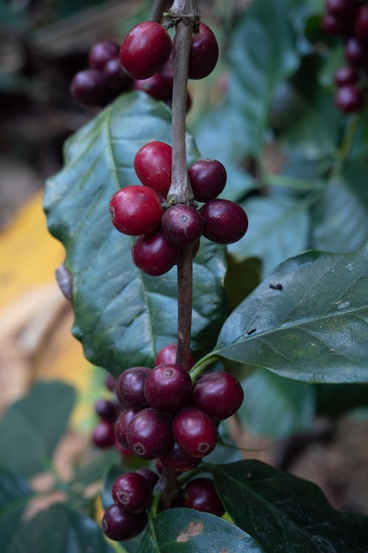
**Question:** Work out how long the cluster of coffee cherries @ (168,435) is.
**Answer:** That's around 0.051 metres.

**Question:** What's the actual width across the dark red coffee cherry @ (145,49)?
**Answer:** Just about 0.013 metres.

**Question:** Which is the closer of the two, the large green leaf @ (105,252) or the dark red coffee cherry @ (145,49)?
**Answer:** Closer: the dark red coffee cherry

